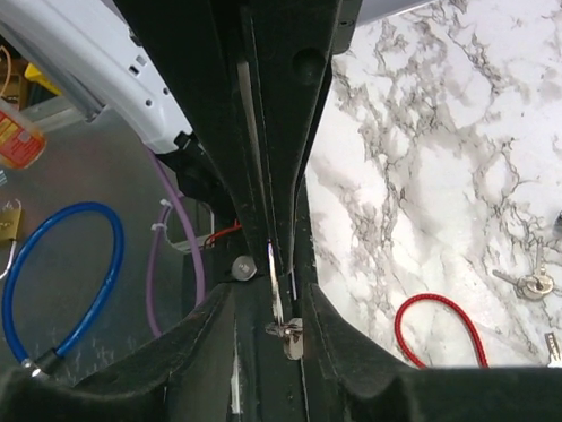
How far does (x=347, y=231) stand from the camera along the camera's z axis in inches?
18.25

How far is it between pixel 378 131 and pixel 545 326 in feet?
0.873

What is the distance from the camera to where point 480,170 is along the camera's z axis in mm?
446

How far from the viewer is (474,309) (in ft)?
1.250

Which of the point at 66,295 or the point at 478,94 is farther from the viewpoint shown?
the point at 66,295

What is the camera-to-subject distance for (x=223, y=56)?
0.338 feet

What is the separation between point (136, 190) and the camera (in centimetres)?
59.9

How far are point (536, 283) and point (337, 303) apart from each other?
0.574ft

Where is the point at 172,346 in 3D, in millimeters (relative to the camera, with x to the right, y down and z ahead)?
(-22, 28, 89)

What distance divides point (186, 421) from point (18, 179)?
29.21 inches

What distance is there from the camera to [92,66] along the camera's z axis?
13.78 inches

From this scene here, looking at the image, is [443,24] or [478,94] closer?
[478,94]

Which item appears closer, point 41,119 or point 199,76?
point 199,76

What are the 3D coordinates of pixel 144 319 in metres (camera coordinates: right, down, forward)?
(-0.153, 0.122, 0.491)

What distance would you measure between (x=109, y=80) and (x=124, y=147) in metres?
0.307

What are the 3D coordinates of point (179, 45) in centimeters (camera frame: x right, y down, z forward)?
(-2.3, -3.7, 10.0)

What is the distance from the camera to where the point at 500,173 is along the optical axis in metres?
0.437

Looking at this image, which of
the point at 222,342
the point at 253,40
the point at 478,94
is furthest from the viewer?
the point at 478,94

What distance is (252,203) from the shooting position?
135 millimetres

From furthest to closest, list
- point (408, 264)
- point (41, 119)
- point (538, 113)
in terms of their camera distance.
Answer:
point (41, 119) > point (538, 113) > point (408, 264)

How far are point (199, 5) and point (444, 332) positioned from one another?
360 mm

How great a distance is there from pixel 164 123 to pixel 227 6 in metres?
0.301

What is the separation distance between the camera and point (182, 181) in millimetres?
437
